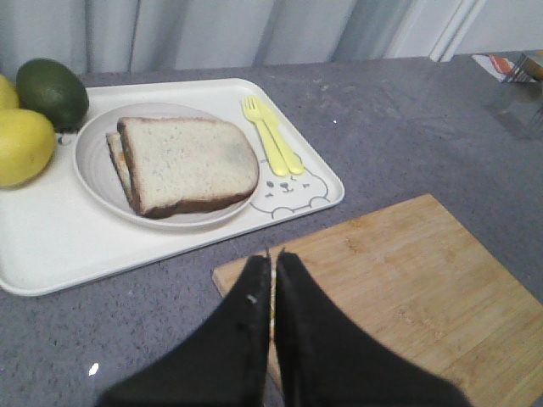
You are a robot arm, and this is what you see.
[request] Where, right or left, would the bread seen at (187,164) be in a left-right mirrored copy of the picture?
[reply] right
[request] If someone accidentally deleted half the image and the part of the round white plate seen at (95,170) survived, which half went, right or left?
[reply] right
